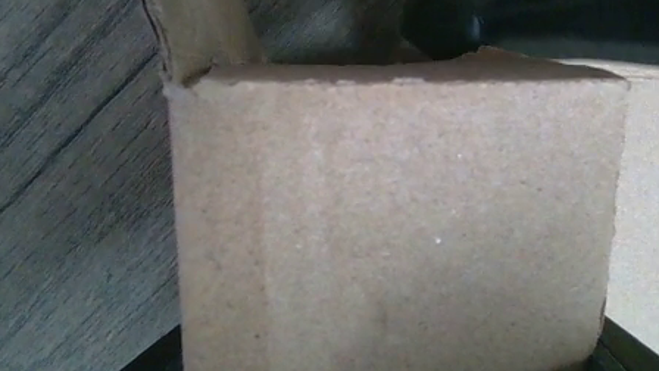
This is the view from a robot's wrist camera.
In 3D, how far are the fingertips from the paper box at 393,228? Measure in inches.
1.6 in
